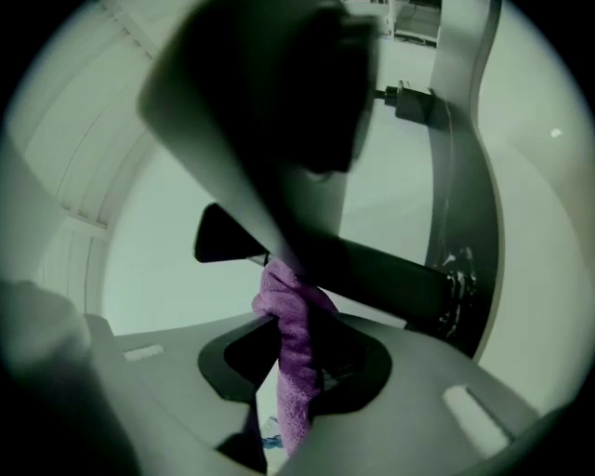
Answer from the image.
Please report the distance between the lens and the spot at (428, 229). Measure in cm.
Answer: Around 14.3 centimetres.
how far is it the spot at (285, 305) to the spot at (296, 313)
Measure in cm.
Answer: roughly 0.9 centimetres
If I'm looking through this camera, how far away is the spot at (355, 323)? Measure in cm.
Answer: I'd say 6.8 centimetres.
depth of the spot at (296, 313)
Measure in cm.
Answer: Approximately 9.1 centimetres.
